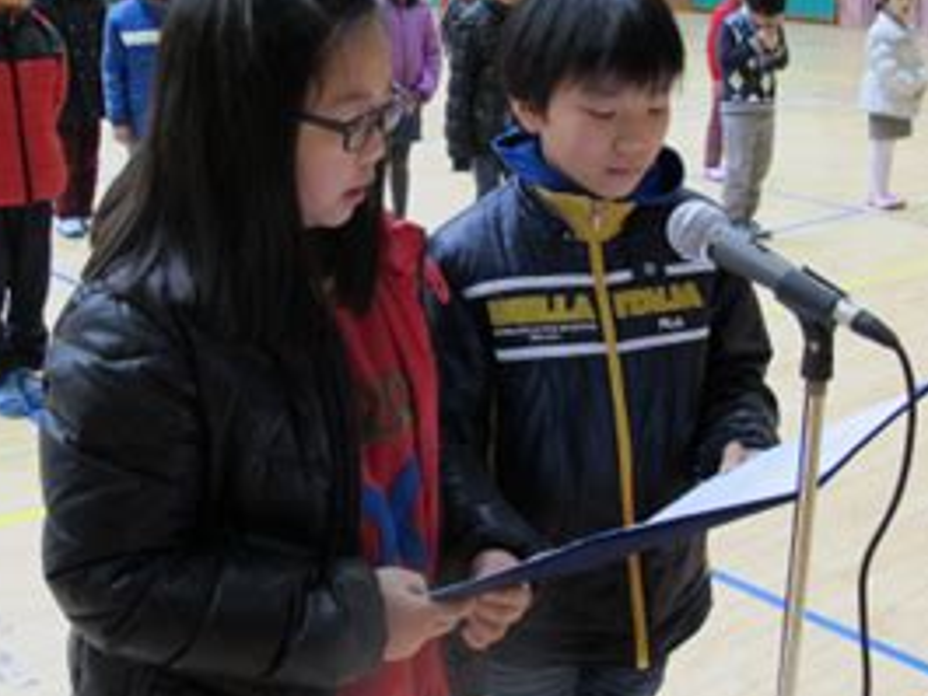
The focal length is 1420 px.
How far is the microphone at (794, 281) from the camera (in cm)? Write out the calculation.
Edges: (668, 222), (898, 336)
Real size parallel to the image plane ~ 25.0 cm
Size in pixels = sqrt((898 - 668)**2 + (336 - 222)**2) = 257 px
Distance = focal length * real size / size in pixels = 1420 * 25.0 / 257 = 138.1 cm
